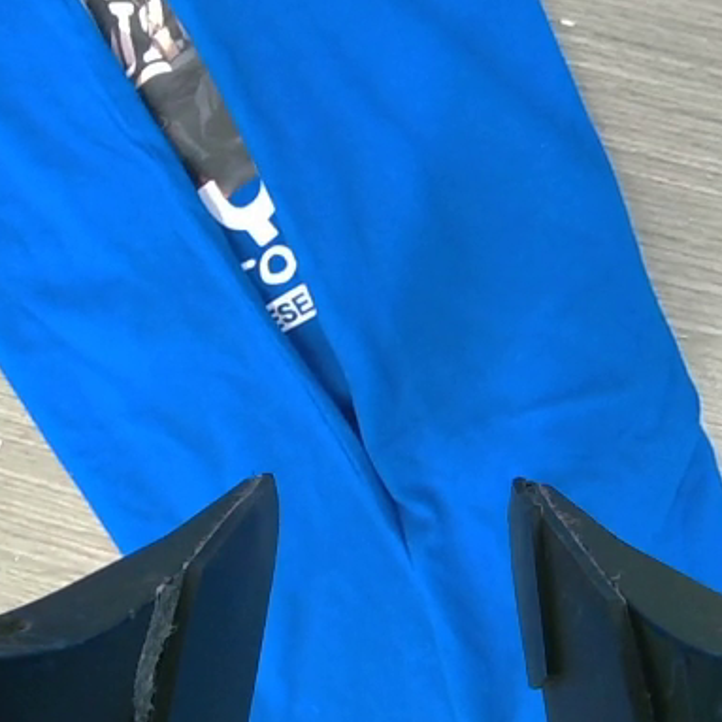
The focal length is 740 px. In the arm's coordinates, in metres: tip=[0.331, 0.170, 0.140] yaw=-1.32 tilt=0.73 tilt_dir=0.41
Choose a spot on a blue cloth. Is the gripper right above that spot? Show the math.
Blue cloth: pixel (398, 91)
Spot straight below the gripper: (448, 409)
Error right in the image ≈ -0.019 m
Error up in the image ≈ 0.109 m
Image right, in the arm's axes = (cos(yaw), sin(yaw)) = (cos(-1.32), sin(-1.32)) = (0.248, -0.969)
Image up, in the arm's axes = (-sin(yaw), cos(yaw)) = (0.969, 0.248)
Move = error right × image right + error up × image up = -0.019 × (0.248, -0.969) + 0.109 × (0.969, 0.248) = (0.101, 0.045) m
Target = tip + move = (0.331, 0.170) + (0.101, 0.045) = (0.432, 0.215) m
Distance to move = √(0.101² + 0.045²) = 0.111 m
Lined up (within 0.02 m)? 0.111 ≥ 0.02, so no
